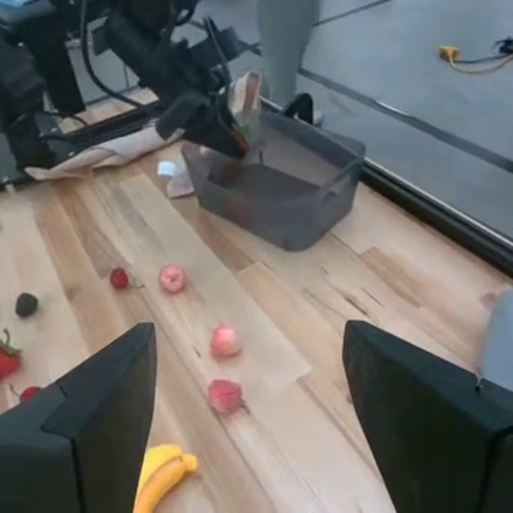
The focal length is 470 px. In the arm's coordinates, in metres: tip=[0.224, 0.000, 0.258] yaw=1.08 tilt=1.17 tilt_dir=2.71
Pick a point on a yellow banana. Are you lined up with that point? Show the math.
Yellow banana: pixel (168, 463)
Going straight down, the gripper lands: below the picture
Gap right in the picture ≈ -0.070 m
Gap up in the picture ≈ 0.080 m
Picture right, in the arm's axes = (cos(yaw), sin(yaw)) = (cos(1.08), sin(1.08)) = (0.471, 0.882)
Picture up, in the arm's axes = (-sin(yaw), cos(yaw)) = (-0.882, 0.471)
Move = gap right × picture right + gap up × picture up = -0.070 × (0.471, 0.882) + 0.080 × (-0.882, 0.471) = (-0.104, -0.024) m
Goal = tip + move = (0.224, 0.000) + (-0.104, -0.024) = (0.120, -0.024) m
Length of the move = √((-0.104)² + (-0.024)²) = 0.107 m
Lined up (within 0.02 m)? 0.107 ≥ 0.02, so no
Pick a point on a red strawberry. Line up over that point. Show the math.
Red strawberry: pixel (0, 356)
Going straight down, the gripper lands: below the picture
Gap right in the picture ≈ -0.246 m
Gap up in the picture ≈ 0.193 m
Picture right, in the arm's axes = (cos(yaw), sin(yaw)) = (cos(1.08), sin(1.08)) = (0.471, 0.882)
Picture up, in the arm's axes = (-sin(yaw), cos(yaw)) = (-0.882, 0.471)
Move = gap right × picture right + gap up × picture up = -0.246 × (0.471, 0.882) + 0.193 × (-0.882, 0.471) = (-0.286, -0.126) m
Goal = tip + move = (0.224, 0.000) + (-0.286, -0.126) = (-0.062, -0.126) m
Length of the move = √((-0.286)² + (-0.126)²) = 0.313 m
Lined up before the move (within 0.02 m)? 0.313 ≥ 0.02, so no
